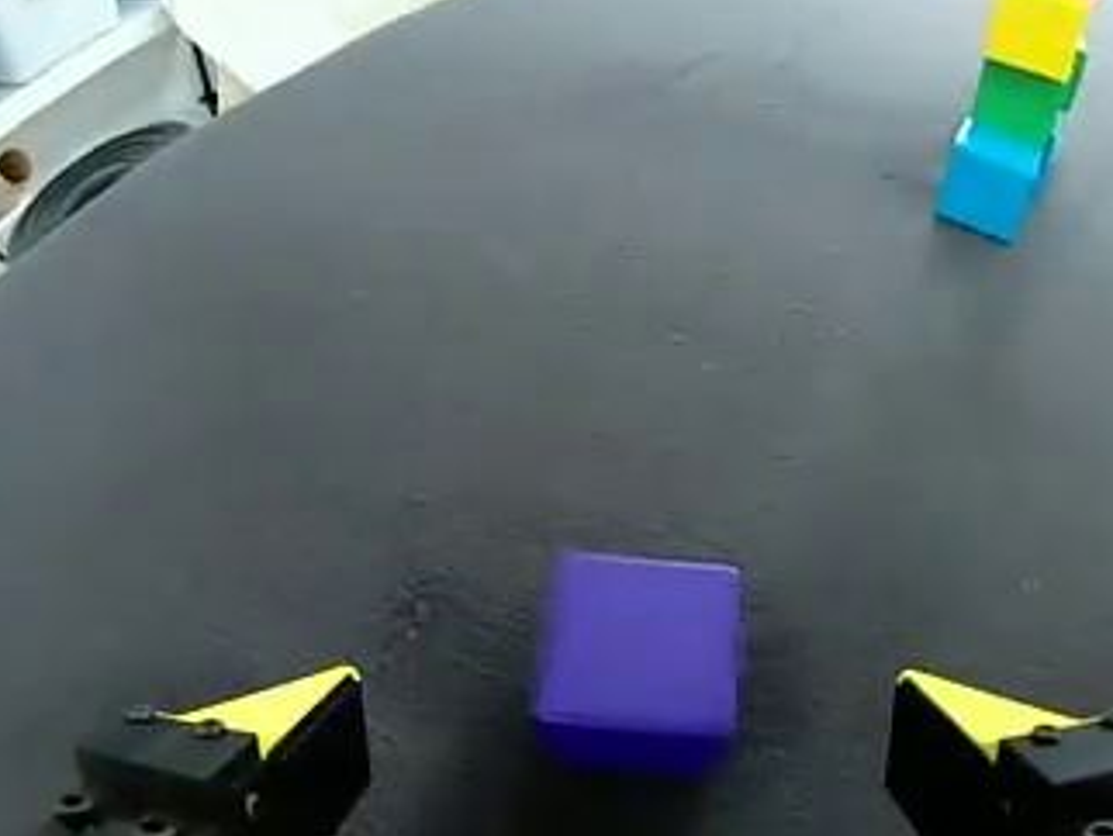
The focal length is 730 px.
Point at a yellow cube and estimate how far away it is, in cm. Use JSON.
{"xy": [1042, 19], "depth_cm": 17.8}
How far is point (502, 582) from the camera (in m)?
0.15
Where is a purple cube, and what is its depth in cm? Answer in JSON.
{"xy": [641, 661], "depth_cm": 11.0}
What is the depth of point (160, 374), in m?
0.19
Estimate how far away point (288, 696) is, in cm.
9.2
